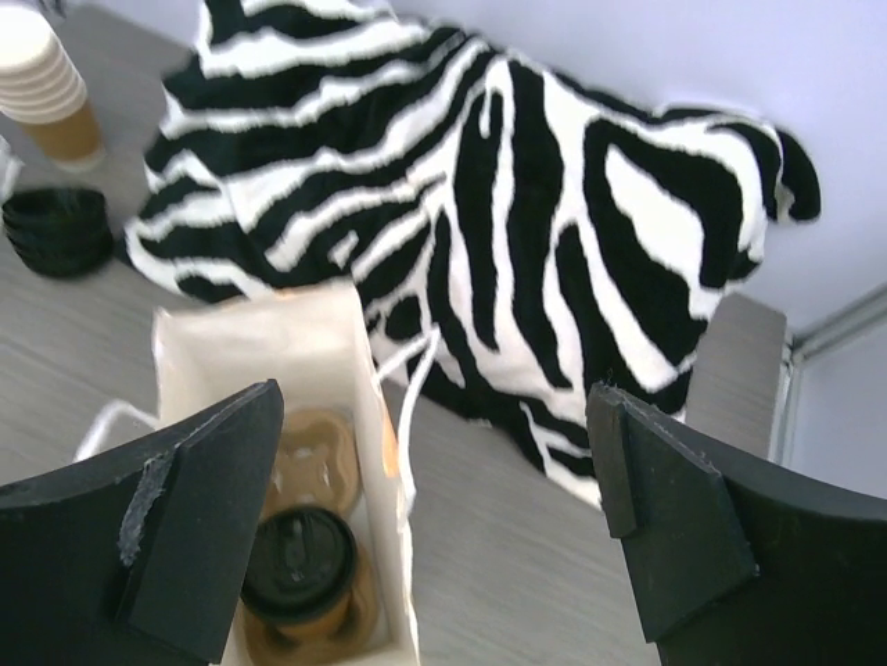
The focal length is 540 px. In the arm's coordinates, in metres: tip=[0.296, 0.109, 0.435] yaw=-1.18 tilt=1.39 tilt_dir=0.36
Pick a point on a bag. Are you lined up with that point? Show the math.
Bag: at (300, 339)
Going straight down, the gripper lands at: (397, 513)
Error right in the picture ≈ -0.069 m
Error up in the picture ≈ 0.120 m
Picture right, in the arm's axes = (cos(yaw), sin(yaw)) = (cos(-1.18), sin(-1.18)) = (0.381, -0.925)
Picture up, in the arm's axes = (-sin(yaw), cos(yaw)) = (0.925, 0.381)
Move = error right · picture right + error up · picture up = -0.069 · (0.381, -0.925) + 0.120 · (0.925, 0.381) = (0.085, 0.110) m
Target = tip + move = (0.296, 0.109) + (0.085, 0.110) = (0.381, 0.219) m
Distance to move = √(0.085² + 0.110²) = 0.139 m
Lined up (within 0.02 m)? 0.139 ≥ 0.02, so no
